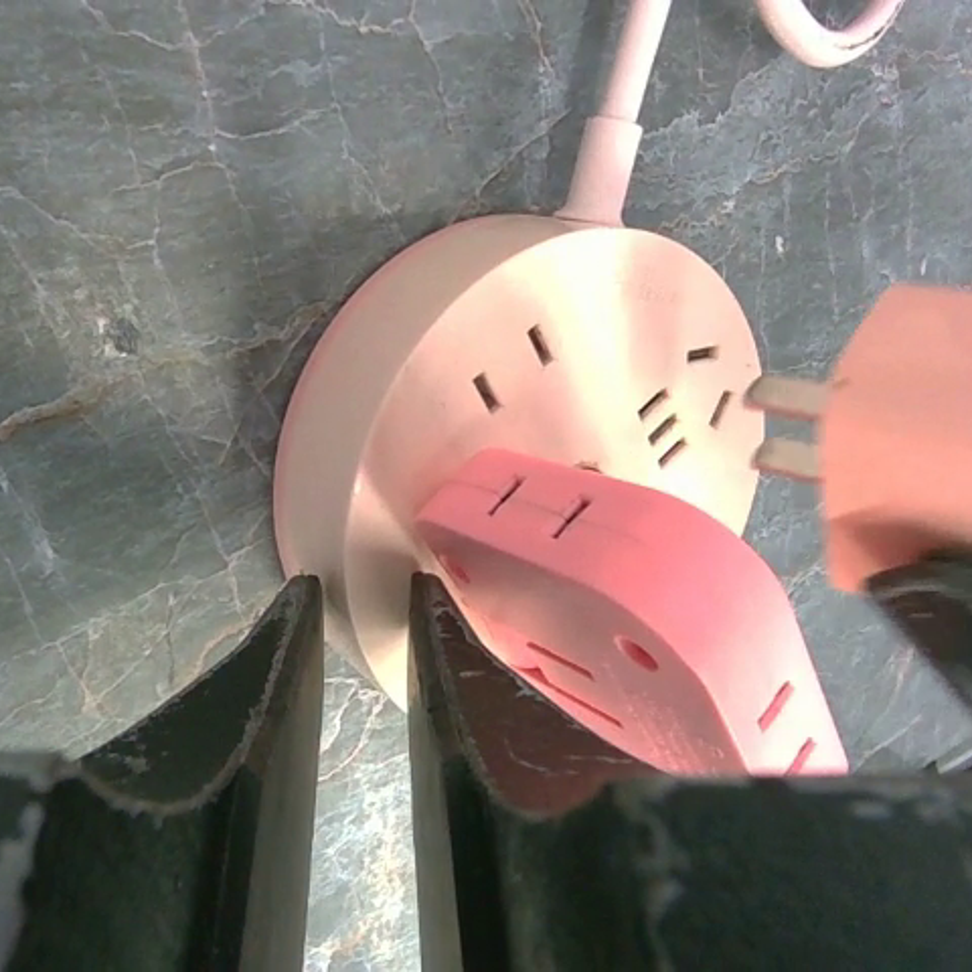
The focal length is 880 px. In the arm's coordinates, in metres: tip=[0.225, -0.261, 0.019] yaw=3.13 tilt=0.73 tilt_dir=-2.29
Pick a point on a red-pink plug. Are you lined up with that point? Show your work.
Red-pink plug: pixel (622, 598)
Where the gripper would land if lowered vertically: (358, 598)
Gap right in the picture ≈ 0.014 m
Gap up in the picture ≈ 0.015 m
Picture right, in the arm's axes = (cos(yaw), sin(yaw)) = (cos(3.13), sin(3.13)) = (-1.000, 0.012)
Picture up, in the arm's axes = (-sin(yaw), cos(yaw)) = (-0.012, -1.000)
Move = gap right × picture right + gap up × picture up = 0.014 × (-1.000, 0.012) + 0.015 × (-0.012, -1.000) = (-0.014, -0.015) m
Goal = tip + move = (0.225, -0.261) + (-0.014, -0.015) = (0.211, -0.276) m
Length of the move = √((-0.014)² + (-0.015)²) = 0.021 m
Lined up (within 0.02 m)? 0.021 ≥ 0.02, so no
